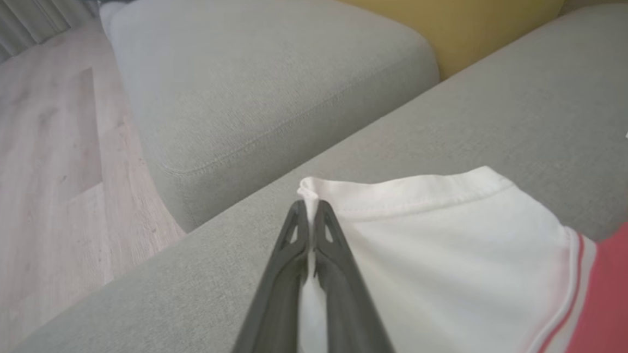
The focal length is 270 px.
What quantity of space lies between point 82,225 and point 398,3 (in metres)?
1.063

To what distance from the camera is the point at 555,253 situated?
0.166 metres

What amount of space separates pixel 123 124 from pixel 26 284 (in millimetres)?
684

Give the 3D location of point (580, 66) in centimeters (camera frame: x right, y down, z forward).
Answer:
(32.4, -13.4, 31.6)

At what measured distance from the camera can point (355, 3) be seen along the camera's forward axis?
67.8 centimetres

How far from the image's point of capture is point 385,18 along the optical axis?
0.565 metres

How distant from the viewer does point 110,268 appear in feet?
2.222

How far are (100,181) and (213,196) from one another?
2.614 feet

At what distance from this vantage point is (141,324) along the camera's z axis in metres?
0.211

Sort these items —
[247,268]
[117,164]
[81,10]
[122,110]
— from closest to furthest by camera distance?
[247,268] → [117,164] → [122,110] → [81,10]

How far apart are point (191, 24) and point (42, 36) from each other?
115.90 inches

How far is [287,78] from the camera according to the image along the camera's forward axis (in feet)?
1.452

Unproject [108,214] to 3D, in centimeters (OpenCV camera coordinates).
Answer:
(-64.2, 11.9, 80.0)

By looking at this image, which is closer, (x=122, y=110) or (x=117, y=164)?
(x=117, y=164)

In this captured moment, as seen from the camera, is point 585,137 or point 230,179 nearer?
point 585,137

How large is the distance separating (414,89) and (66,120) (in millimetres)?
1582

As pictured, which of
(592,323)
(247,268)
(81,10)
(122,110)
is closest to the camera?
(592,323)

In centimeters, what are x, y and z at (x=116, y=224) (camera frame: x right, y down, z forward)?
(-59.2, 14.4, 76.9)

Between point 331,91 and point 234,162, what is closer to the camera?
point 234,162

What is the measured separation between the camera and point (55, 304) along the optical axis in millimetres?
632

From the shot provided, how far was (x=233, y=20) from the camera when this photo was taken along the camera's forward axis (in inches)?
24.41

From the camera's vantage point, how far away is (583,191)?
206 mm

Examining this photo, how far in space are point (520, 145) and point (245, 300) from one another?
0.926ft
